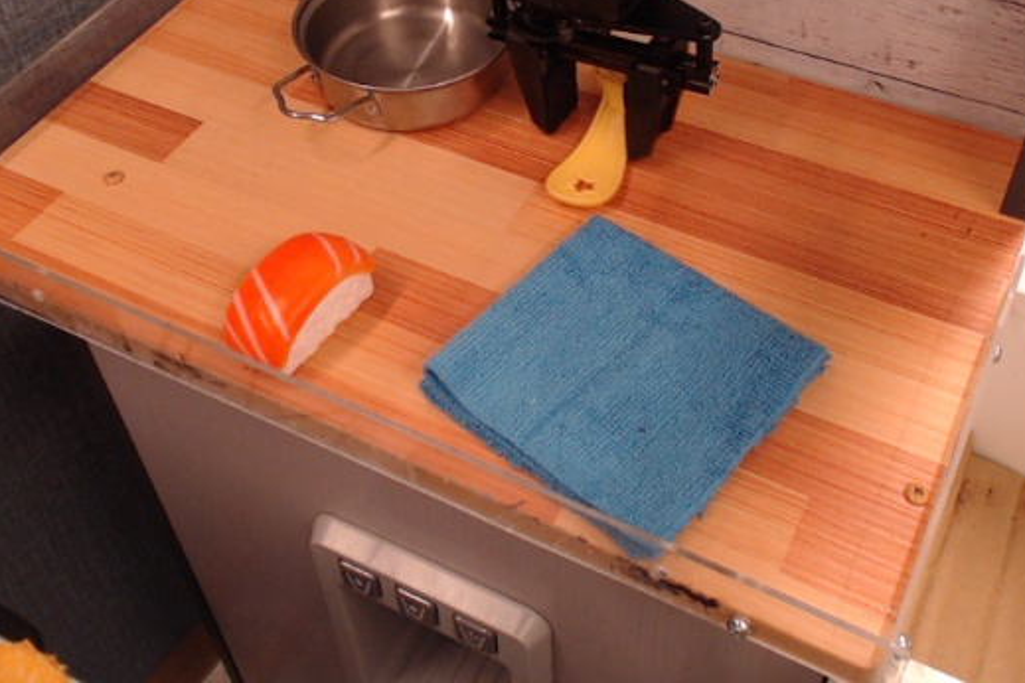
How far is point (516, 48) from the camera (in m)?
0.490
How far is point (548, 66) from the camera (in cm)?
49.8
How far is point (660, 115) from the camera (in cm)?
47.6
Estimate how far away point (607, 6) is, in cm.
45.6
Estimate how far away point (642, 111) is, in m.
0.477
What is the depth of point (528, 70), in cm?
49.4
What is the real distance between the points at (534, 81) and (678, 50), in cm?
6.4
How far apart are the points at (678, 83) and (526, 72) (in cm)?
6.5
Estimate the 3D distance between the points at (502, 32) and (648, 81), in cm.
7.3
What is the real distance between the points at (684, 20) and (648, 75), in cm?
2.5
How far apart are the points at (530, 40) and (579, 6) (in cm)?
3.2
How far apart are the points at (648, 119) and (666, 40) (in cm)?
3.2
